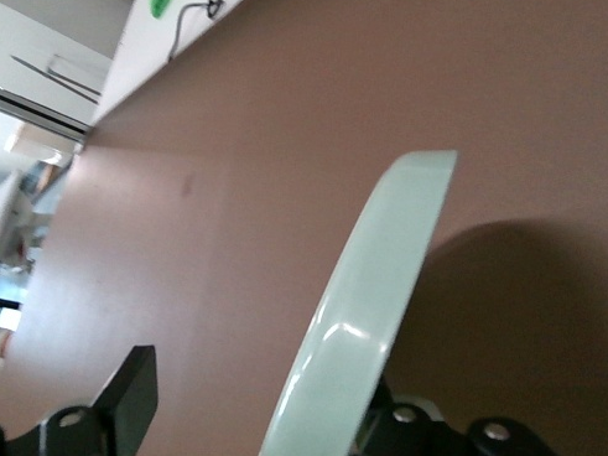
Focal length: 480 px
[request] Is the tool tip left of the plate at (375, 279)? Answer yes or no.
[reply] yes
